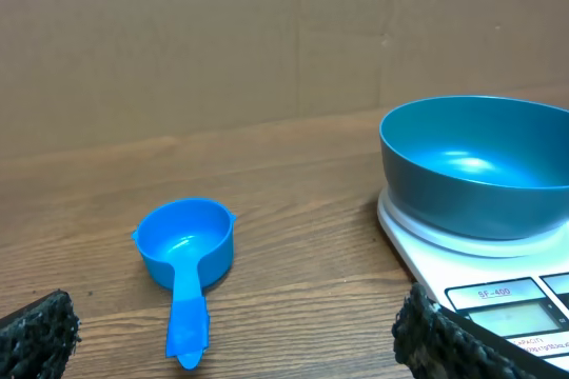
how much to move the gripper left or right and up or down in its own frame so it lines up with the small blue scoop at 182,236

6.2cm left; 12.3cm down.

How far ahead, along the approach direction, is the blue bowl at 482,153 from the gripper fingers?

Roughly 25.7cm.

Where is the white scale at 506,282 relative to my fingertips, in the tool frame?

19.7cm right; 10.2cm down; 12.7cm forward.

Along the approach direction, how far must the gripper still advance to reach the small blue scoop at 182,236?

Roughly 22.1cm.

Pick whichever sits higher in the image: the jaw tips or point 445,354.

The jaw tips.

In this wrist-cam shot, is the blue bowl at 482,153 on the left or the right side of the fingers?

Right.

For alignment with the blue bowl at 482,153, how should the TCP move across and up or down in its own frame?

24.3cm right; 4.6cm down.

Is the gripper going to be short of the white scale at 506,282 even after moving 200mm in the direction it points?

No.

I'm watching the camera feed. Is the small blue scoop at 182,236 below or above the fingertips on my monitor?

Above.

